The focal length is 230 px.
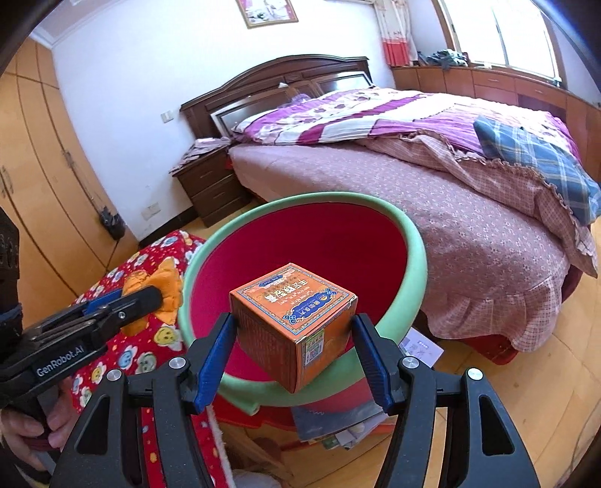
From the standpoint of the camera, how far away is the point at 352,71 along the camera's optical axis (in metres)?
1.914

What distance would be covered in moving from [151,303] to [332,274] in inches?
9.85

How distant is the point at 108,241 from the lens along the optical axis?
119.3 centimetres

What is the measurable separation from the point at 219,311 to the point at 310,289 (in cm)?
19.2

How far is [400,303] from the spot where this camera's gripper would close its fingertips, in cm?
6.4

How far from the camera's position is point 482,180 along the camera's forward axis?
13.27 inches

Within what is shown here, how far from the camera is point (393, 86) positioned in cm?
224.9

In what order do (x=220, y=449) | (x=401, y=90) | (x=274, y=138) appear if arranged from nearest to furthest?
(x=220, y=449)
(x=274, y=138)
(x=401, y=90)

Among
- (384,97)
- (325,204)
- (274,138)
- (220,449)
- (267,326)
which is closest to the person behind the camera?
(267,326)

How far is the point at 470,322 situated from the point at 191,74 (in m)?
2.285

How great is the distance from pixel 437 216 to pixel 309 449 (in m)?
0.646

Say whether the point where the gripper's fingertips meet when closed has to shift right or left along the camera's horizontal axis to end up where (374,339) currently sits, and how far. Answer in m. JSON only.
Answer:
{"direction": "right", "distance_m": 0.031}

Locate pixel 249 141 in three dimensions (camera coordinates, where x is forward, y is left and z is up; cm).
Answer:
(150.6, 33.3, 82.8)

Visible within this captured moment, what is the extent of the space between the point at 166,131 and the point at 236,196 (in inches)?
33.81

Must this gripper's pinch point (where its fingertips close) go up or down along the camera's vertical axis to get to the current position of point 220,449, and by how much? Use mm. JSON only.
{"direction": "down", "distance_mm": 133}

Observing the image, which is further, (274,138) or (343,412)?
(274,138)

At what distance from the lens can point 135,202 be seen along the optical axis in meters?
1.611

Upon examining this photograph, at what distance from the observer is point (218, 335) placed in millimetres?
94

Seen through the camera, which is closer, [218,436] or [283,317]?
[283,317]

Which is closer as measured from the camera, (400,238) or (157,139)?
(400,238)

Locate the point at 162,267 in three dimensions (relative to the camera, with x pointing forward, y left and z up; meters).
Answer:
(0.161, 0.105, -0.009)

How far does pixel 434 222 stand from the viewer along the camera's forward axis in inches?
15.34

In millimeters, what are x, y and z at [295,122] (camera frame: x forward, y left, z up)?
(1316, 5, 859)

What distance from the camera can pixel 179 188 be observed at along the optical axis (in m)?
1.772

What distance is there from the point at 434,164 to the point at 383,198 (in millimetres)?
171

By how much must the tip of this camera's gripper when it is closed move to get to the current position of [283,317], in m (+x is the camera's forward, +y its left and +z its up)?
(-0.034, 0.006, 0.011)

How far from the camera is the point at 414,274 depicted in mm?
140
